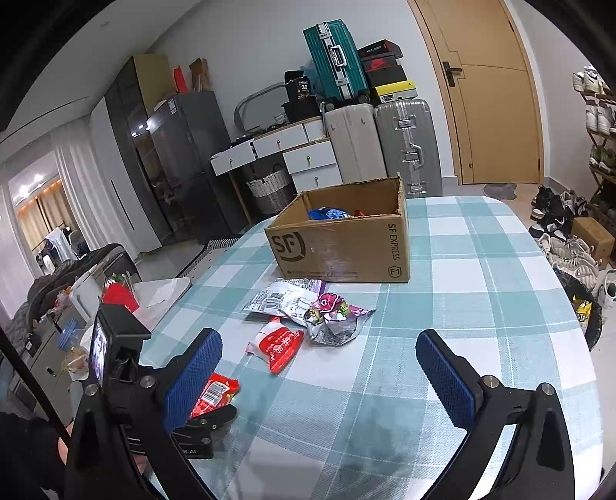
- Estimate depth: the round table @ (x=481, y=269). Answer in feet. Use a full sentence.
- The z-distance from the camera to the round table @ (x=481, y=269) is 0.9 feet.
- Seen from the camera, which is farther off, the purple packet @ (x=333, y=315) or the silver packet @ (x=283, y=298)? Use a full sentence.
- Of the purple packet @ (x=333, y=315) and the silver packet @ (x=283, y=298), the more remote from the camera is the silver packet.
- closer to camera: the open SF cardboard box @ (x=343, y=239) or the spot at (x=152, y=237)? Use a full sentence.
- Of the two, the open SF cardboard box @ (x=343, y=239) and the spot at (x=152, y=237), the one nearest the camera is the open SF cardboard box @ (x=343, y=239).
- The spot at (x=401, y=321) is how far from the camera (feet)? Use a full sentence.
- The distance from the camera to the spot at (x=401, y=321) is 0.9 feet.
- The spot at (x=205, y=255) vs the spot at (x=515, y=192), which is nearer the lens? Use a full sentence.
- For the spot at (x=205, y=255) versus the spot at (x=515, y=192), closer to the camera is the spot at (x=515, y=192).
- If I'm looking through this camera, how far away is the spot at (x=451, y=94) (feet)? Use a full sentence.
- The picture puts the spot at (x=451, y=94) at a depth of 4.4 feet.
